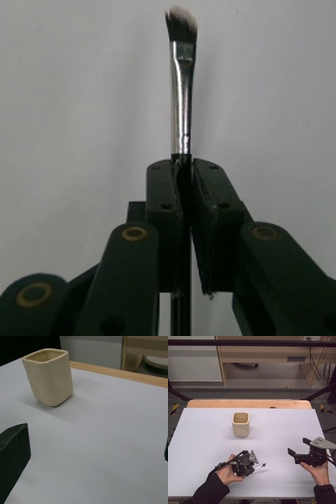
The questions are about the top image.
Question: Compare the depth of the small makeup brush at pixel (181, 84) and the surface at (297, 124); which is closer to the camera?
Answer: small makeup brush at pixel (181, 84)

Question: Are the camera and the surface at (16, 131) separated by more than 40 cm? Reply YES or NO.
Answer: NO

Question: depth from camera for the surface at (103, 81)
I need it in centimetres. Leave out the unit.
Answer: 14.6

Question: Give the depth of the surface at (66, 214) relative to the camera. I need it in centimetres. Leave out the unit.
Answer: 13.7

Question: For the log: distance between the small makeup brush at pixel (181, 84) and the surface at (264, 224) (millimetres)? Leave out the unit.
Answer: 52

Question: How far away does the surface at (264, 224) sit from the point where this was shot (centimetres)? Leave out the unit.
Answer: 7.7

